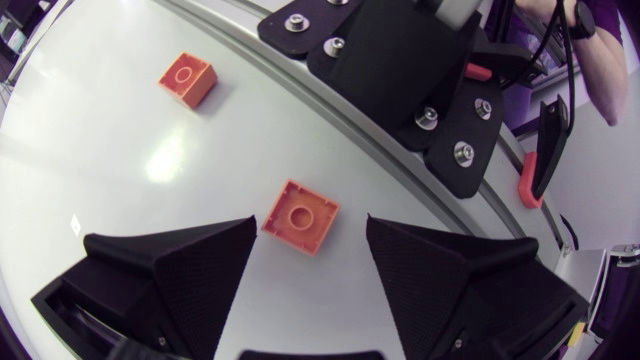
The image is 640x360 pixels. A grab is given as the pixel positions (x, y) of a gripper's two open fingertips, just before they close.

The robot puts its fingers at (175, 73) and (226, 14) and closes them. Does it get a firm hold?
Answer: No

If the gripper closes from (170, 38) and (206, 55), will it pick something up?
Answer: No

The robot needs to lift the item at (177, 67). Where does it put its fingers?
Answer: [[155, 120], [209, 47]]

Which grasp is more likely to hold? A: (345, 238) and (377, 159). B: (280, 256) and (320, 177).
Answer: B

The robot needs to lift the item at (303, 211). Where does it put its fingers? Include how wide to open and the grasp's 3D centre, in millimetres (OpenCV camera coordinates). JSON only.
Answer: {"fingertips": [[259, 196], [340, 237]], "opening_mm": 54, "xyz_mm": [-6, 32, 132]}

